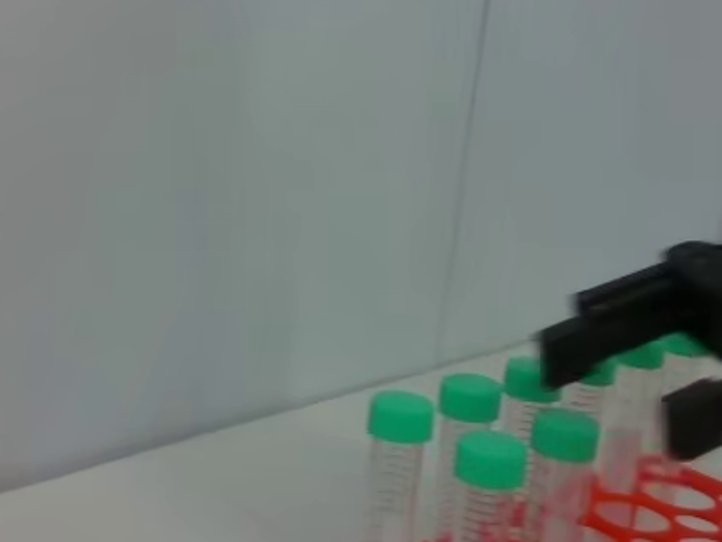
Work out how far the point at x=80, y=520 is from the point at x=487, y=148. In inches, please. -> Around 14.3 inches.
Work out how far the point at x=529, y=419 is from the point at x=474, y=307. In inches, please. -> Around 14.7 inches.
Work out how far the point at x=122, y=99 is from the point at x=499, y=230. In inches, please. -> Around 12.8 inches.
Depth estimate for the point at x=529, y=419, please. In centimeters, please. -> It's 40.4 centimeters away.
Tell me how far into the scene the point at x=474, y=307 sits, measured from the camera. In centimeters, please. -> It's 77.7 centimeters away.
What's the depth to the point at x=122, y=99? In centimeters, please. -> Looks like 52.0 centimeters.
